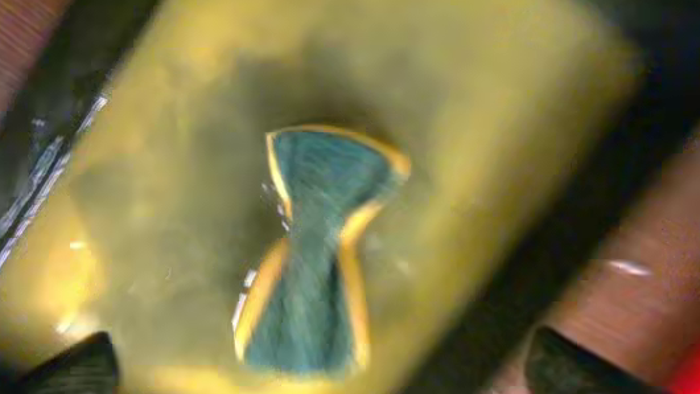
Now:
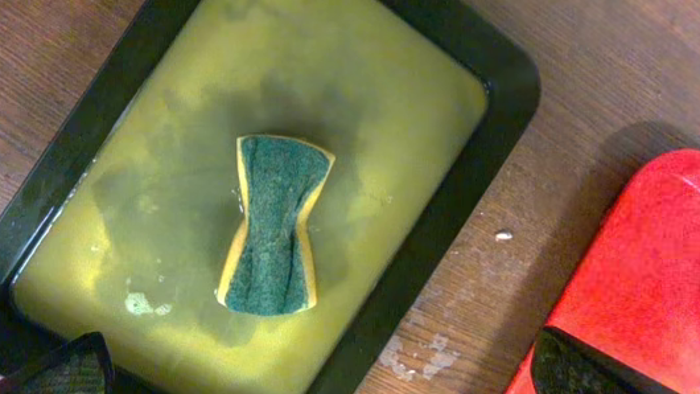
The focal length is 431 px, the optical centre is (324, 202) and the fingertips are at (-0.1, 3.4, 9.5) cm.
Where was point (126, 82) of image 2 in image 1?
[106, 39]
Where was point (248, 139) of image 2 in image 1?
[284, 136]
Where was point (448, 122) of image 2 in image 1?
[576, 103]
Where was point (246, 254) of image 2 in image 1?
[274, 298]
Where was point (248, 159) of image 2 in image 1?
[285, 166]
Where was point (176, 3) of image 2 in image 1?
out of view
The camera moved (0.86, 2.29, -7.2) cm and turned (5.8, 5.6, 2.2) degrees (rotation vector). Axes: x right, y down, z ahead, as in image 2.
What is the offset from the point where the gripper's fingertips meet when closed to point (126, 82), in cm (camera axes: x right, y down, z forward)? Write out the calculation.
Same point in image 1: (106, 39)
Lens distortion: small
With the camera's turn undone = (106, 39) rotated by (-5.8, -5.6, -2.2) degrees = (53, 89)
Parallax in x = 53 - 126 = -73 px
Pixels from centre = 53 - 324 = -271 px
Depth = (focal length * move right - pixels from centre * move ahead) / parallax = (431 * 0.86 - (-271) * (-7.2)) / (-73) = (370.66 - 1951.2) / (-73) = -1580.54 / (-73) = 21.7 cm
Right of the camera = (x - centre x) * depth / focal length = (126 - 324) * 21.7 / 431 = -10.0 cm
Down from the camera = (y - centre y) * depth / focal length = (82 - 202) * 21.7 / 431 = -6.0 cm
Offset = (right, down, depth) - fingertips = (-10.0, -6.0, 21.7) - (-0.1, 3.4, 9.5) = (-9.9, -9.4, 12.2) cm
If I closed now, would that point be between the fingertips? no
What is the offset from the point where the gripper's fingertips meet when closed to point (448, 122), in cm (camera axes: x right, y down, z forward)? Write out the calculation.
Same point in image 1: (576, 103)
Lens distortion: small
With the camera's turn undone = (576, 103) rotated by (-5.8, -5.6, -2.2) degrees = (516, 144)
Parallax in x = 516 - 448 = 68 px
Pixels from centre = 516 - 324 = 192 px
Depth = (focal length * move right - pixels from centre * move ahead) / parallax = (431 * 0.86 - 192 * (-7.2)) / 68 = (370.66 - (-1382.4)) / 68 = 1753.06 / 68 = 25.8 cm
Right of the camera = (x - centre x) * depth / focal length = (448 - 324) * 25.8 / 431 = 7.4 cm
Down from the camera = (y - centre y) * depth / focal length = (122 - 202) * 25.8 / 431 = -4.8 cm
Offset = (right, down, depth) - fingertips = (7.4, -4.8, 25.8) - (-0.1, 3.4, 9.5) = (7.5, -8.2, 16.3) cm
If I closed now, would that point be between the fingertips? no
